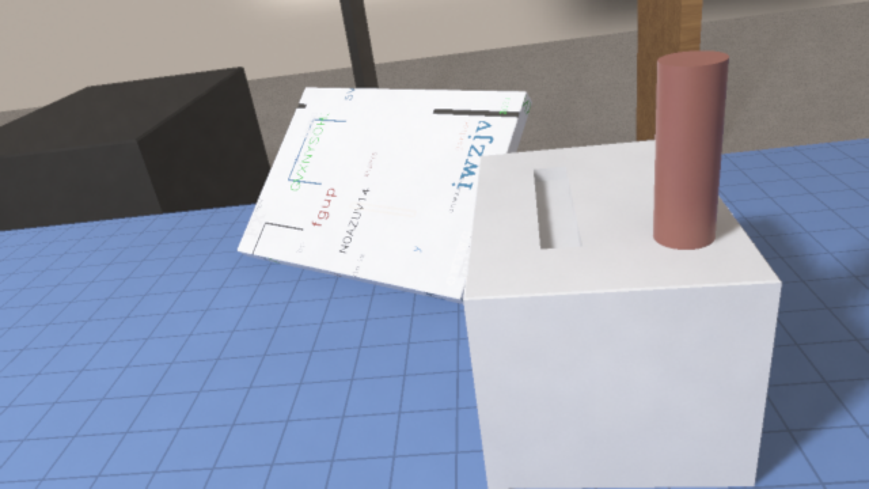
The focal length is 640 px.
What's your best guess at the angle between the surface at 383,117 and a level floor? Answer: 41 deg
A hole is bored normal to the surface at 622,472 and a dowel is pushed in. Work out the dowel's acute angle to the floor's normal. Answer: 90 deg
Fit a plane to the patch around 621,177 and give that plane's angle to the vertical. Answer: 90 deg
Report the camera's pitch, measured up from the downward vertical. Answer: 63 deg
